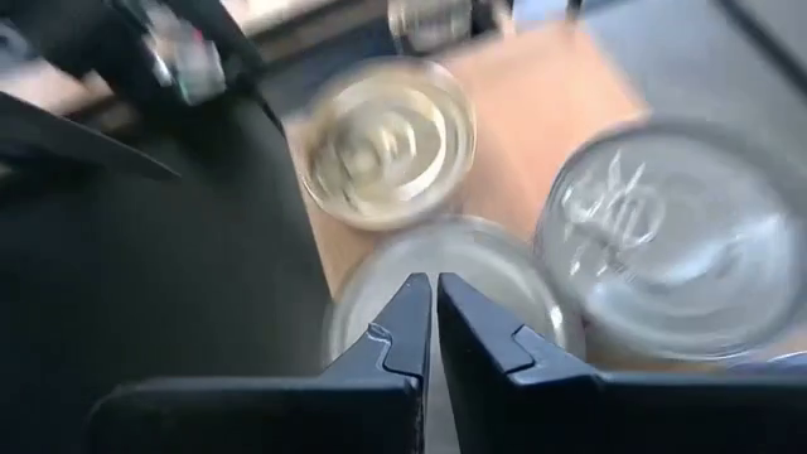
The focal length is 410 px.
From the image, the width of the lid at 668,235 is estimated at 7.9 centimeters.
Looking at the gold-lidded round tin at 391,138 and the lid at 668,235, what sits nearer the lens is the lid.
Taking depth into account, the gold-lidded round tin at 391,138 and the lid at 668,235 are 12.7 centimeters apart.
